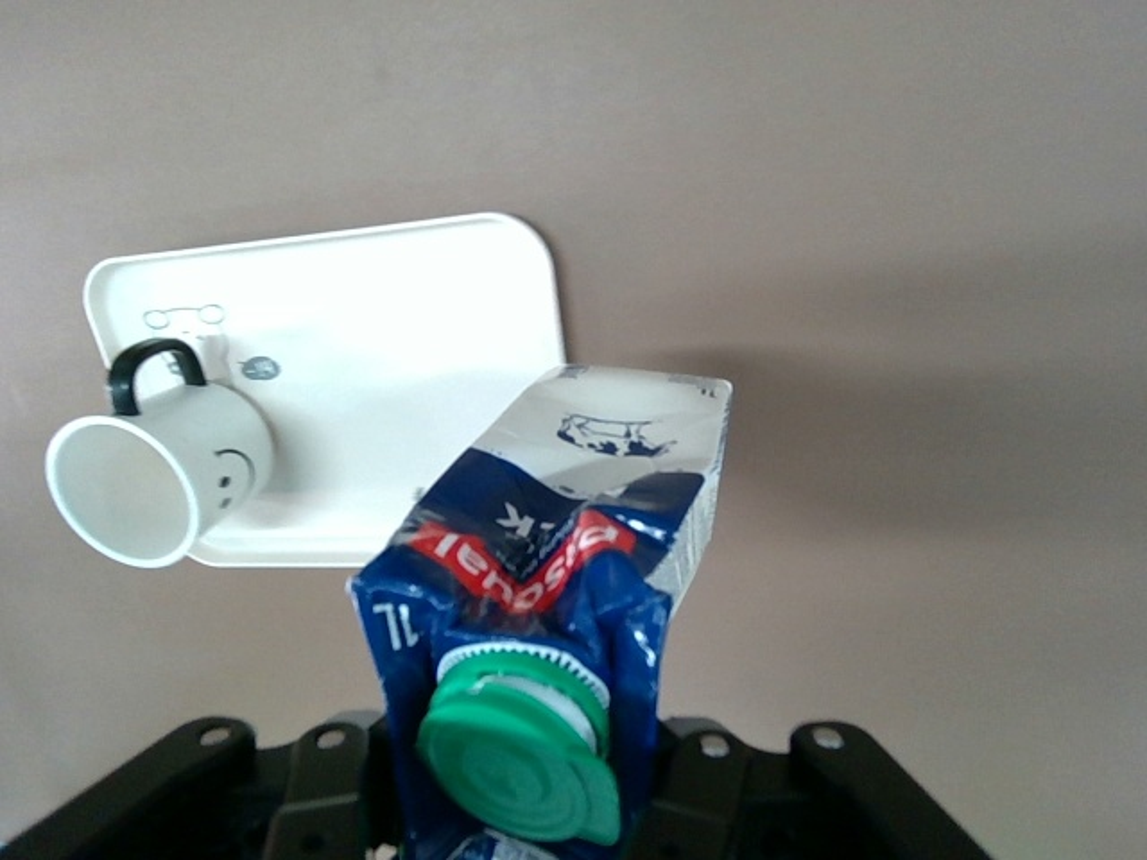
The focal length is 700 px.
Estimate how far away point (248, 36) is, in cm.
37.8
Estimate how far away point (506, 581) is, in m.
0.121
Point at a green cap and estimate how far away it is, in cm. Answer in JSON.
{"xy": [515, 733], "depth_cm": 10.1}
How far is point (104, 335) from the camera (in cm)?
45.3
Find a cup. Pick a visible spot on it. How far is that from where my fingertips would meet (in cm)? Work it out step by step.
Where the fingertips would meet: pixel (532, 685), depth ≈ 16.4 cm
Cup: pixel (140, 479), depth ≈ 44.1 cm
Forward = object depth - fingertip depth = 44.1 - 16.4 = 27.7 cm
Right of the fingertips ≈ -27.0 cm
Down from the fingertips ≈ -3.0 cm
Distance = sqrt(forward^2 + right^2 + down^2) = sqrt(27.7^2 + (-27.0)^2 + (-3.0)^2) = 38.8 cm
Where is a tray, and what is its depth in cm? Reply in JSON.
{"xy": [380, 344], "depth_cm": 42.7}
